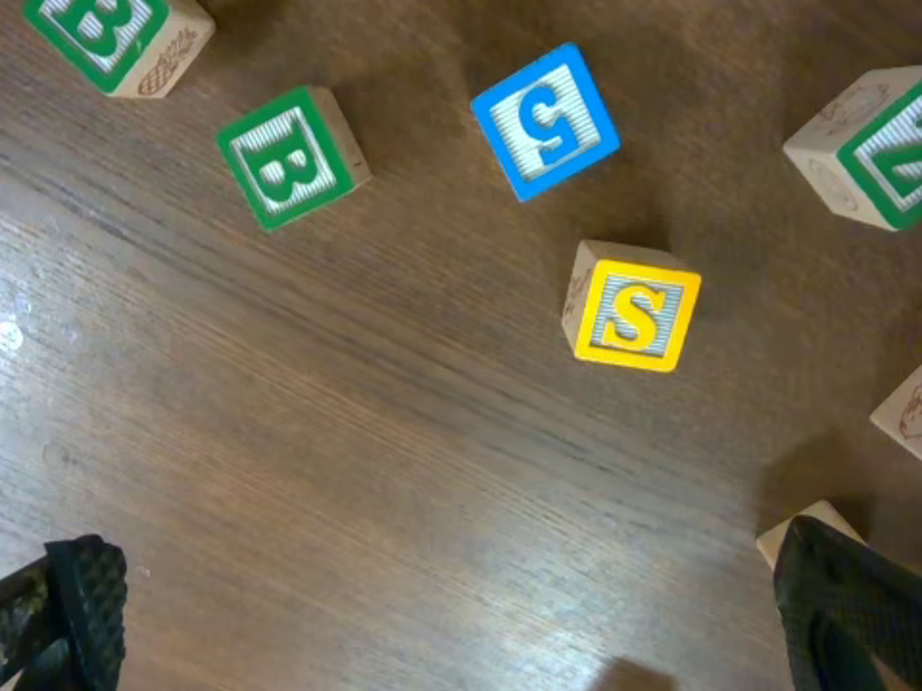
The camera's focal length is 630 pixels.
Lateral offset direction of the cube at (897, 144) relative to the TCP: left or right?

Right.

How far forward is the cube at (897, 144), measured from the fingertips along where the gripper points in cm?

9.2 cm.

vertical distance from gripper axis to the cube at (897, 144) (end-effector frame) in cm?

Up: 4.9 cm.

